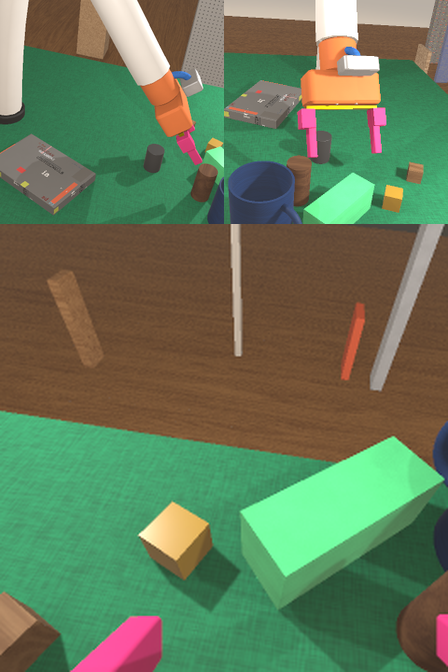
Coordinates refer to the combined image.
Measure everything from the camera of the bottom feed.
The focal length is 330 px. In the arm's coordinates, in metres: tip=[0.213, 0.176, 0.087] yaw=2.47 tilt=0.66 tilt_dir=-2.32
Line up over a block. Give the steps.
Block: pixel (333, 518)
Going straight down, the gripper lands at: (284, 666)
Gap right in the image ≈ 0.023 m
Gap up in the image ≈ 0.061 m
Image right, in the arm's axes = (cos(yaw), sin(yaw)) = (cos(2.47), sin(2.47)) = (-0.783, 0.622)
Image up, in the arm's axes = (-sin(yaw), cos(yaw)) = (-0.622, -0.783)
Move = gap right × image right + gap up × image up = 0.023 × (-0.783, 0.622) + 0.061 × (-0.622, -0.783) = (-0.056, -0.033) m
Goal = tip + move = (0.213, 0.176) + (-0.056, -0.033) = (0.157, 0.143) m
Length of the move = √((-0.056)² + (-0.033)²) = 0.065 m
Lined up before moving (within 0.02 m)? 0.065 ≥ 0.02, so no
